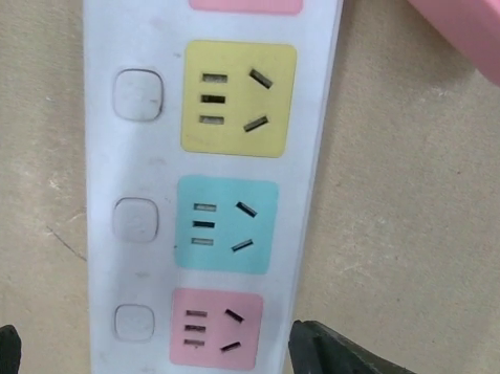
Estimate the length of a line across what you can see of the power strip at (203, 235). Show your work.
Actual span ≈ 7.7 cm
Opposite edges: (87, 235), (304, 235)
Apparent span = 304 - 87 = 217 px
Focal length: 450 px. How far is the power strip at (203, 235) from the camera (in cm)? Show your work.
Depth = focal length * actual span / apparent span = 450 * 7.7 / 217 = 16.0 cm
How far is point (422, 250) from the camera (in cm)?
18.5
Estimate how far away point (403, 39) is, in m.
0.16
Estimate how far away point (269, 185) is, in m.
0.15
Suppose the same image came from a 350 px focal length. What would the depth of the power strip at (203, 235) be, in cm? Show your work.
Depth = focal length * actual span / apparent span = 350 * 7.7 / 217 = 12.4 cm
